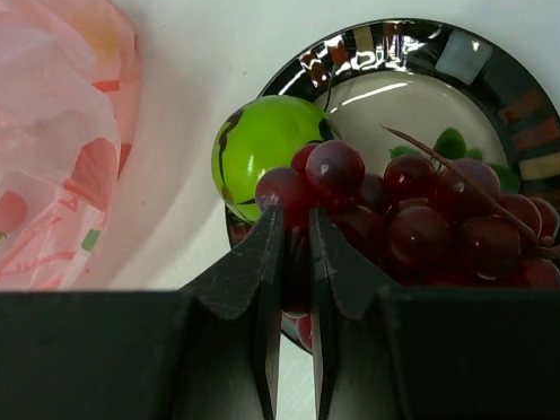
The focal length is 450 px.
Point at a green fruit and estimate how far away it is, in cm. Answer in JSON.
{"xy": [260, 138], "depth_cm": 24.7}
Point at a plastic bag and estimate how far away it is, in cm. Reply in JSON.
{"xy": [42, 67], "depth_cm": 29.4}
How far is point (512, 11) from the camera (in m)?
0.280
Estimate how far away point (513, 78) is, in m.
0.247
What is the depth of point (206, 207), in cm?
35.9
